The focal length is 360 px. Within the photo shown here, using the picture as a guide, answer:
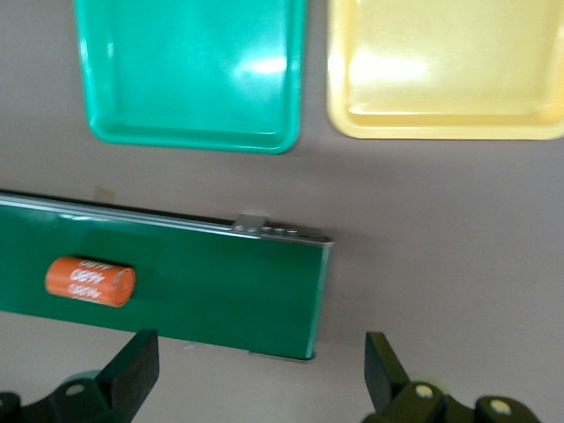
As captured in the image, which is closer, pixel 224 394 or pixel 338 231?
pixel 338 231

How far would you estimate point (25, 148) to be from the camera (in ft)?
1.534

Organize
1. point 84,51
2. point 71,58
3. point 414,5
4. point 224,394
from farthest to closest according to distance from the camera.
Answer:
point 224,394 > point 71,58 > point 84,51 > point 414,5

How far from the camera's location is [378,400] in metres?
0.125

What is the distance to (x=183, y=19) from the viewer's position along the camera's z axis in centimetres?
39.9

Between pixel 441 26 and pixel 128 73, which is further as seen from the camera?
pixel 128 73

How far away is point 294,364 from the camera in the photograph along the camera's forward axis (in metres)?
0.514

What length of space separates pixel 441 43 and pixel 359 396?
1.577 ft

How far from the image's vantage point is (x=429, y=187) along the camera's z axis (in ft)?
1.378

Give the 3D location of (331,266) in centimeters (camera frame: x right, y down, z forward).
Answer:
(6.5, 7.2, 46.4)

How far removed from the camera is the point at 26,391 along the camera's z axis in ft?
1.933

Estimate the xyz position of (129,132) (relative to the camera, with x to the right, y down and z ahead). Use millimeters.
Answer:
(-186, -97, 432)

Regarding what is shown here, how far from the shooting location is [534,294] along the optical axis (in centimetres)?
44.2

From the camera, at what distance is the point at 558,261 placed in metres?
0.426

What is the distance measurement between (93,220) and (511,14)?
50.7cm

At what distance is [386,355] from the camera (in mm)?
124

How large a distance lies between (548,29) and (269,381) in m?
0.560

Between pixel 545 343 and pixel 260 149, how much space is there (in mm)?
452

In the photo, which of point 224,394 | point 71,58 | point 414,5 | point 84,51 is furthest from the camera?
point 224,394

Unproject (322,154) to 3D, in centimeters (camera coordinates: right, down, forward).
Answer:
(4.8, -6.8, 42.4)

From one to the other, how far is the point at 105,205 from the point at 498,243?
1.672ft

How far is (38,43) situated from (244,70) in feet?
0.827

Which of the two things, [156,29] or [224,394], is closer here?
[156,29]
